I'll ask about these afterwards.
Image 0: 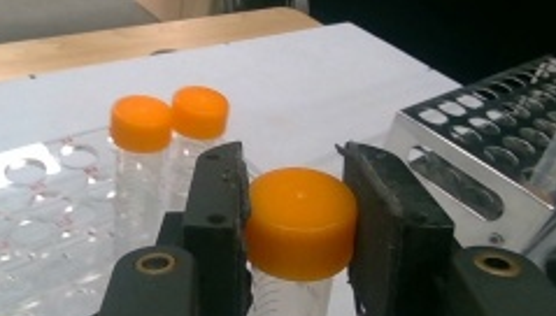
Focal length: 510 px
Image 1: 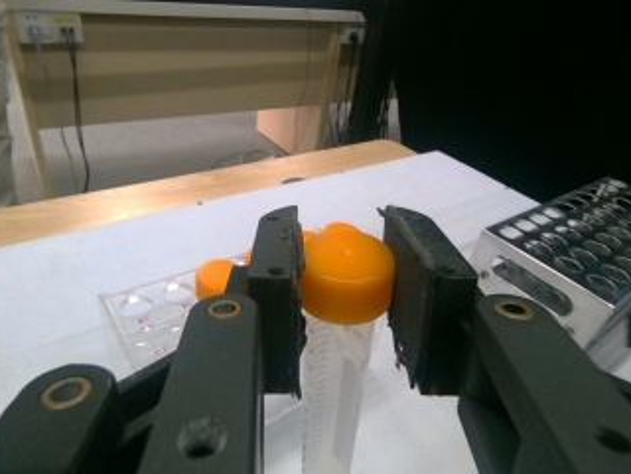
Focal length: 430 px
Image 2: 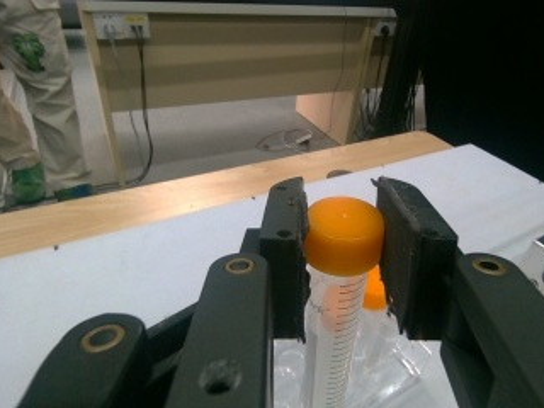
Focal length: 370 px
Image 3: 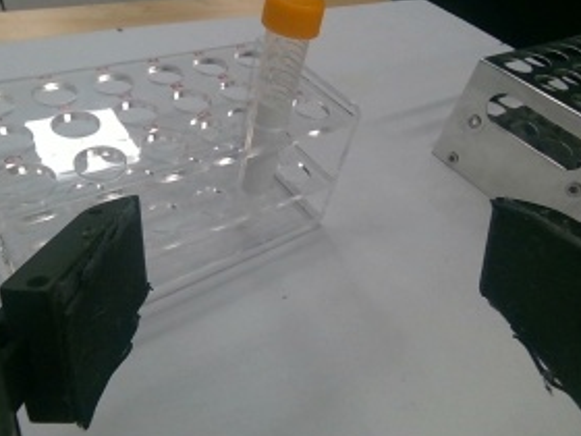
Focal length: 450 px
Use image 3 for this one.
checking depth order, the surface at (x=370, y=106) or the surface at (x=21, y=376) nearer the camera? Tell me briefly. It's the surface at (x=21, y=376).
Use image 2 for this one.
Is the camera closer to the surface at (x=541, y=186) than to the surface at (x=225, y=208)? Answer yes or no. No.
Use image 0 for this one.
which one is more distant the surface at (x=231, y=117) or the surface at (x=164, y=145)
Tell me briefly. The surface at (x=231, y=117) sits farther back.
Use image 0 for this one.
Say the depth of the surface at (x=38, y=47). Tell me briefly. Approximately 18.5in.
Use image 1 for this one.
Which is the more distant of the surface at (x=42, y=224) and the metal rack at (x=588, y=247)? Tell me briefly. The surface at (x=42, y=224).
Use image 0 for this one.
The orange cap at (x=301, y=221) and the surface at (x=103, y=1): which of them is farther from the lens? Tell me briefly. The surface at (x=103, y=1) is the more distant one.
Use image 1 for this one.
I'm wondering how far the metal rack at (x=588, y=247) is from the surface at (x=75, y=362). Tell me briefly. 15.2in
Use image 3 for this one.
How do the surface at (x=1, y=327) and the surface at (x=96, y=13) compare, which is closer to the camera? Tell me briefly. The nearer one is the surface at (x=1, y=327).
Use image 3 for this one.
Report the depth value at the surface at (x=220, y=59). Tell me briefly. Roughly 8.6in from the viewpoint.
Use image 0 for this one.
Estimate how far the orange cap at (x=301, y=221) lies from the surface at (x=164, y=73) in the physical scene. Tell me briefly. Just about 14.7in.
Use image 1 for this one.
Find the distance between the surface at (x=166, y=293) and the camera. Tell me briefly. 9.5in from the camera.
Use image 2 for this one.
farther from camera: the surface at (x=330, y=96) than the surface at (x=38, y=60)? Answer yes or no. Yes.
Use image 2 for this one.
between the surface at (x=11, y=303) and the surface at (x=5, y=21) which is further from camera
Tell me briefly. The surface at (x=5, y=21) sits farther back.
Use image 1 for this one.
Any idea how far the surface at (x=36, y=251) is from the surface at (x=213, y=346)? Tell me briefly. Around 14.6in, point to point.
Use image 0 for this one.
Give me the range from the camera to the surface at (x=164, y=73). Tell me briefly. Estimated at 17.4in.
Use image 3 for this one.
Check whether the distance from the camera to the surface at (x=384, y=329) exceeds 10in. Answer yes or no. No.
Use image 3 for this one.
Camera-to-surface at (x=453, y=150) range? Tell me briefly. Roughly 12.3in from the viewpoint.
